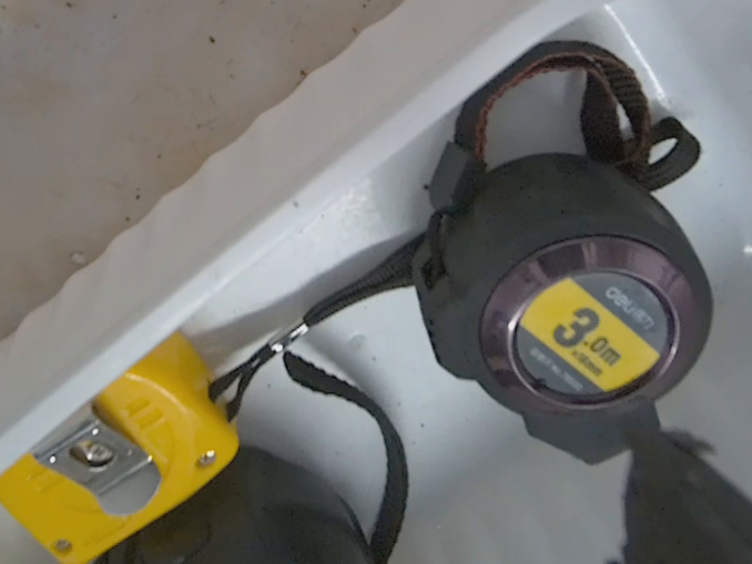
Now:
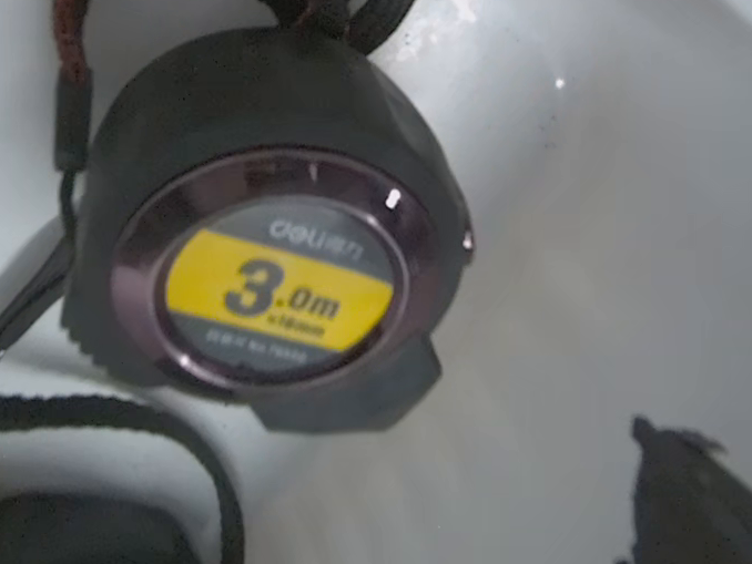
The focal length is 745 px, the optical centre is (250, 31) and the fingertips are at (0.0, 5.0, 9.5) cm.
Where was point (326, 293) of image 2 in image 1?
[616, 345]
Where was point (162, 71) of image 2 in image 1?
[532, 169]
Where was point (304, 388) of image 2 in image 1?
[569, 410]
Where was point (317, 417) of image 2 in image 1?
[564, 436]
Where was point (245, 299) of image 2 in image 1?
[567, 334]
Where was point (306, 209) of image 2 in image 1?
[633, 284]
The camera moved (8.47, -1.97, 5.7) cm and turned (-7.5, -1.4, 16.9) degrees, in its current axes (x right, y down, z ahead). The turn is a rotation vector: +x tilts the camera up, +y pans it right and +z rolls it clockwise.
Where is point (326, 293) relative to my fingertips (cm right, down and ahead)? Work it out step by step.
Match in image 1: (616, 345)
Lens distortion: small
Corrected for the turn = (616, 345) rotated by (7.5, 1.4, -16.9) degrees = (685, 123)
Parallax in x = 685 − 326 = 359 px
Pixels from centre = 685 − 250 = 435 px
Depth = (focal length × move right − pixels from centre × move ahead) ÷ parallax = (745 × 8.47 − 435 × 5.7) ÷ 359 = (6310.15 − 2479.5) ÷ 359 = 3830.65 ÷ 359 = 10.7 cm
Right of the camera ≈ 1.1 cm
Down from the camera ≈ 3.5 cm
Offset = (right, down, depth) − fingertips = (1.1, 3.5, 10.7) − (0.0, 5.0, 9.5) = (1.1, -1.5, 1.2) cm
Would closing now pinch that exact spot? no
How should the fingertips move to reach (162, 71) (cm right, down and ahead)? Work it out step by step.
Match in image 1: (532, 169)
Lens distortion: small
Corrected for the turn = (532, 169) rotated by (7.5, 1.4, -16.9) degrees = (564, -18)
Parallax in x = 564 − 162 = 402 px
Pixels from centre = 564 − 250 = 314 px
Depth = (focal length × move right − pixels from centre × move ahead) ÷ parallax = (745 × 8.47 − 314 × 5.7) ÷ 402 = (6310.15 − 1789.8) ÷ 402 = 4520.35 ÷ 402 = 11.2 cm
Right of the camera = (x − centre x) × depth ÷ focal length = (162 − 250) × 11.2 ÷ 745 = -1.3 cm
Down from the camera = (y − centre y) × depth ÷ focal length = (71 − 31) × 11.2 ÷ 745 = 0.6 cm
Offset = (right, down, depth) − fingertips = (-1.3, 0.6, 11.2) − (0.0, 5.0, 9.5) = (-1.3, -4.4, 1.7) cm
Would closing now pinch that exact spot? no
